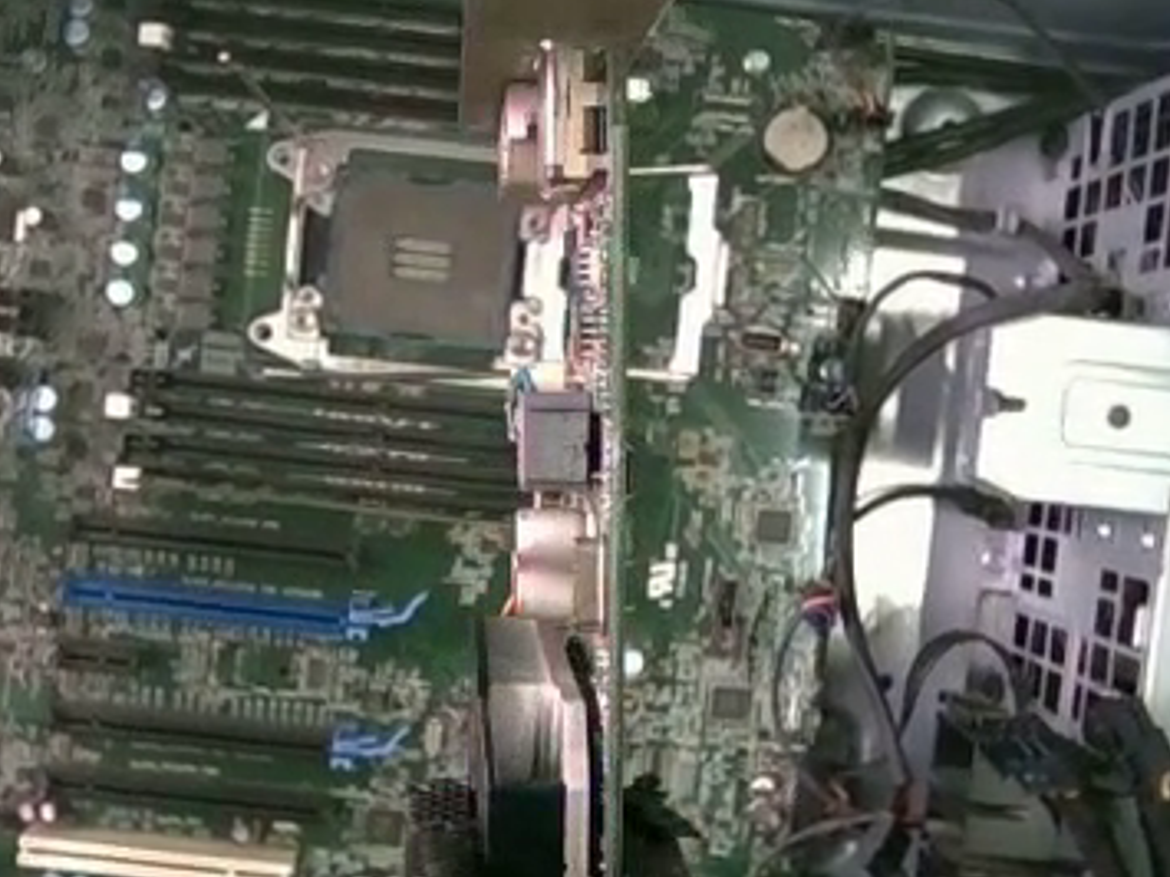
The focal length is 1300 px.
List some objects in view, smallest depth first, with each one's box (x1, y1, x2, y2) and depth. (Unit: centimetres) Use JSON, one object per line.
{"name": "black cable", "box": [827, 280, 1111, 781], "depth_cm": 34.7}
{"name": "black cable", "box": [893, 36, 1061, 99], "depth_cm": 42.2}
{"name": "black cable", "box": [880, 92, 1091, 178], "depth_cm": 42.5}
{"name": "black cable", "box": [854, 481, 1022, 531], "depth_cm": 42.7}
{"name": "black cable", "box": [880, 188, 1101, 280], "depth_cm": 42.8}

